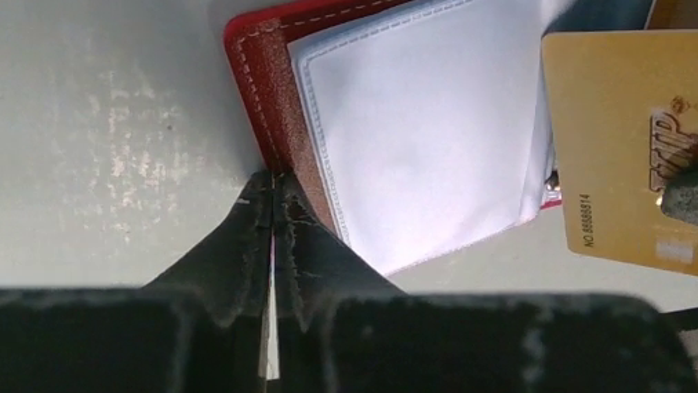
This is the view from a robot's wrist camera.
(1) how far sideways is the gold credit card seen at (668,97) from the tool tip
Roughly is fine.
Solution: Right 9 centimeters.
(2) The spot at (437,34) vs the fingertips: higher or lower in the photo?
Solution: Higher.
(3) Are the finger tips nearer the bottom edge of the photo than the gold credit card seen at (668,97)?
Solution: Yes.
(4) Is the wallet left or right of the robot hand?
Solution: Right.
